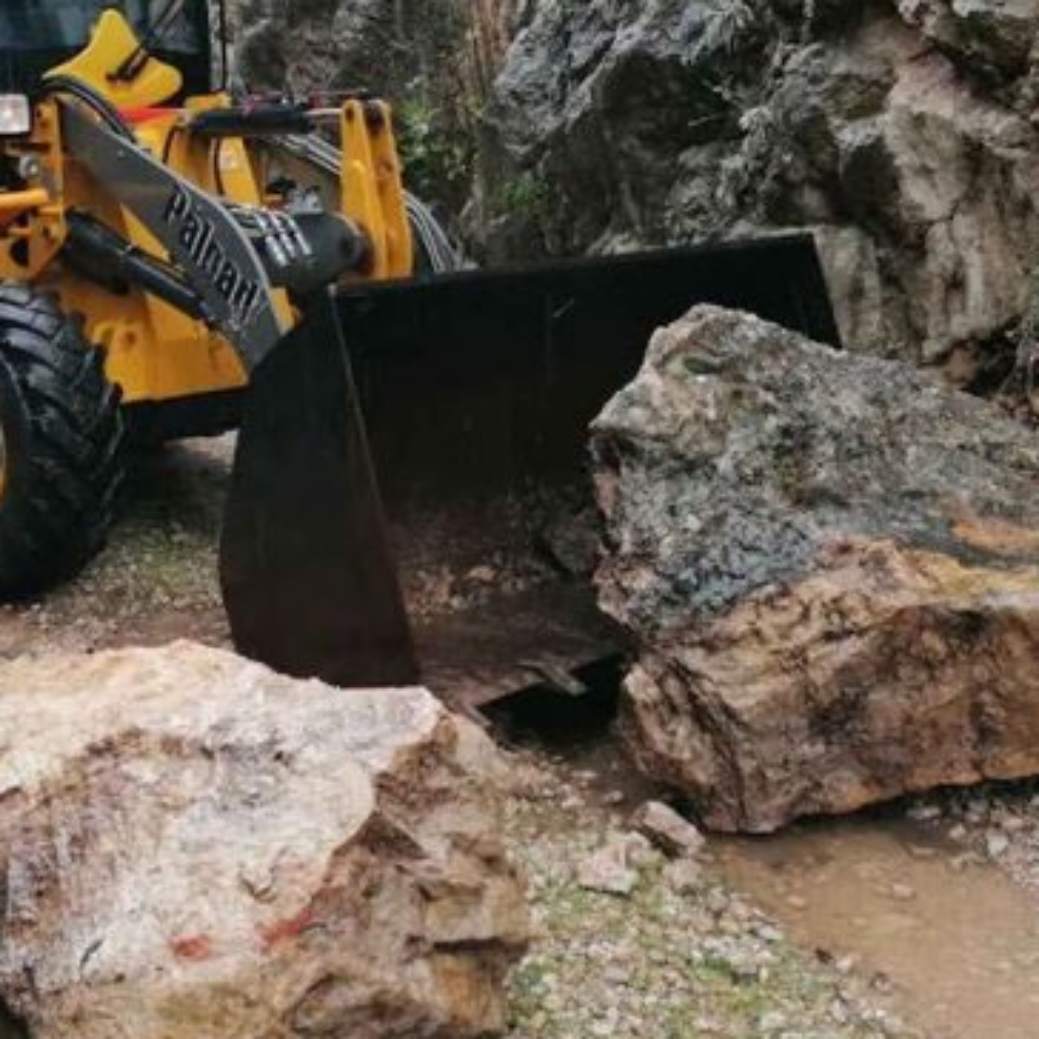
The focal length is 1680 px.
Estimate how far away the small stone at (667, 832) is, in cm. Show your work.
Edge pixels: (638, 806), (698, 854)
Physical size ~ 18.4 cm
Apparent size = sqrt((698 - 638)**2 + (854 - 806)**2) = 77 px
Distance = focal length * physical size / apparent size = 1680 * 18.4 / 77 = 401.5 cm
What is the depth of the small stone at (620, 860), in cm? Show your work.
Edge pixels: (577, 860), (655, 860)
Physical size ~ 18.2 cm
Apparent size = 655 - 577 = 78 px
Distance = focal length * physical size / apparent size = 1680 * 18.2 / 78 = 392.0 cm
